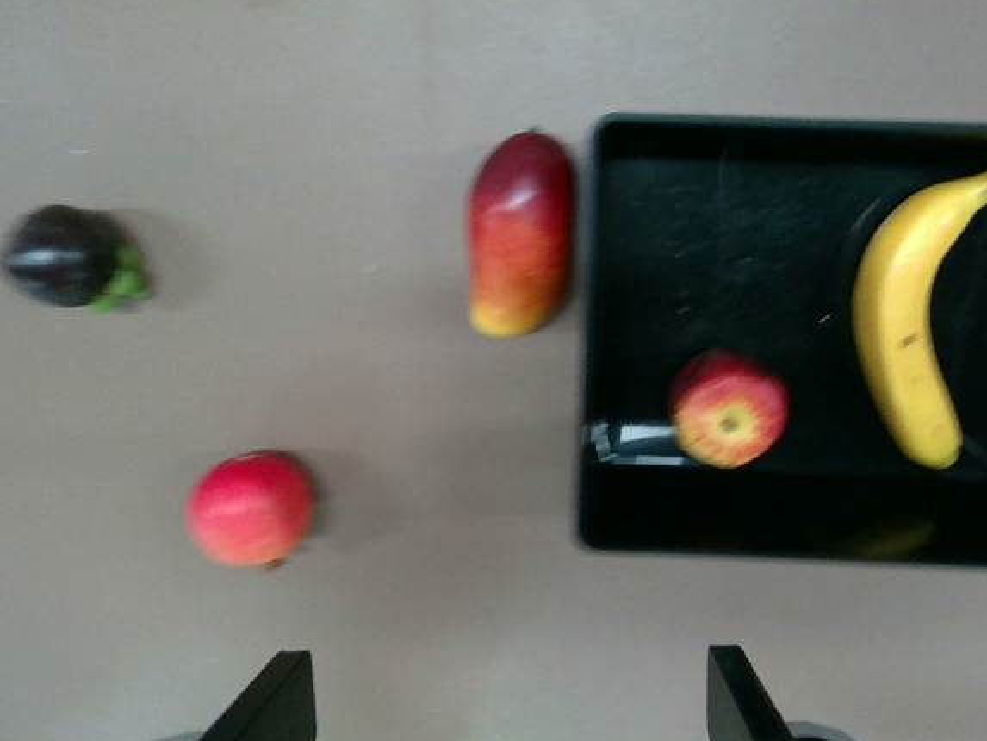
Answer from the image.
Would a block dropped immediately to the image-right of the apple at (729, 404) crowd the space between the apple and the banana?
Yes.

A scanner reads this picture one horizontal line at a time, beginning with the bottom line. Which of the apple or the banana does it reach first?
The apple.

Viewing this photo upside down, on which side of the banana does the apple appear: left or right?
Right.

Suppose you tipped the photo onto its side so its top edge faced right. Which of the banana or the apple would sit nearer the left edge?
The apple.

